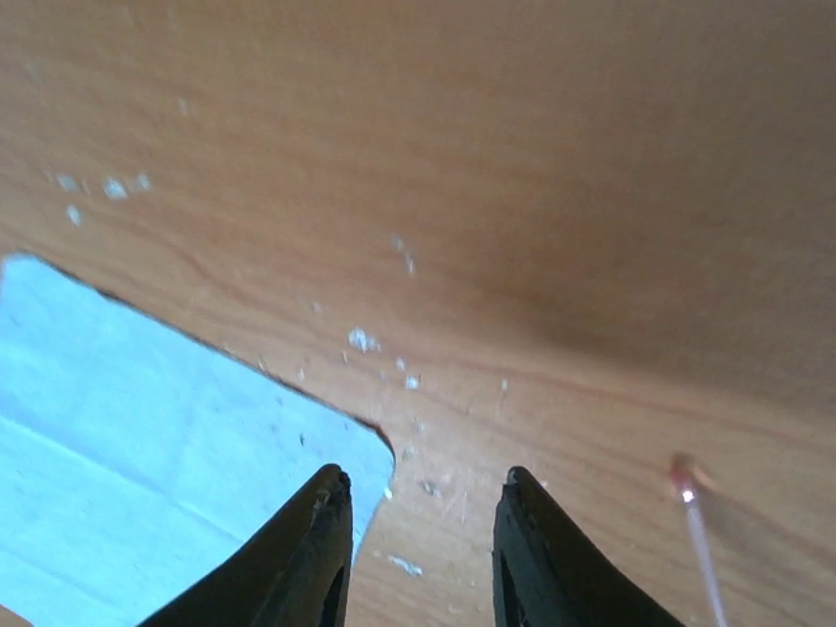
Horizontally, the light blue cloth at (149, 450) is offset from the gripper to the left.
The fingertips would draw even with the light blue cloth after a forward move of 2 in.
